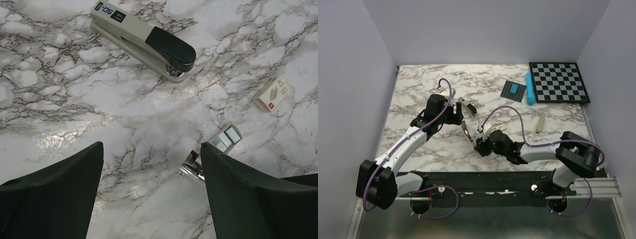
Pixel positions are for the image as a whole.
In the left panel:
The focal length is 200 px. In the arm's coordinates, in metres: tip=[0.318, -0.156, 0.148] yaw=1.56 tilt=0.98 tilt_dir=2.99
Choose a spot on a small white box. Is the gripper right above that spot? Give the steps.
Small white box: at (272, 95)
Where the gripper would land: (136, 144)
Offset right in the picture ~ 0.211 m
Offset up in the picture ~ 0.074 m
Picture right, in the arm's axes = (cos(yaw), sin(yaw)) = (cos(1.56), sin(1.56)) = (0.011, 1.000)
Picture up, in the arm's axes = (-sin(yaw), cos(yaw)) = (-1.000, 0.011)
Move = offset right * picture right + offset up * picture up = 0.211 * (0.011, 1.000) + 0.074 * (-1.000, 0.011) = (-0.072, 0.212) m
Target = tip + move = (0.318, -0.156) + (-0.072, 0.212) = (0.246, 0.056) m
Length of the move = sqrt((-0.072)**2 + 0.212**2) = 0.224 m
Lined up (within 0.02 m)? 0.224 >= 0.02, so no
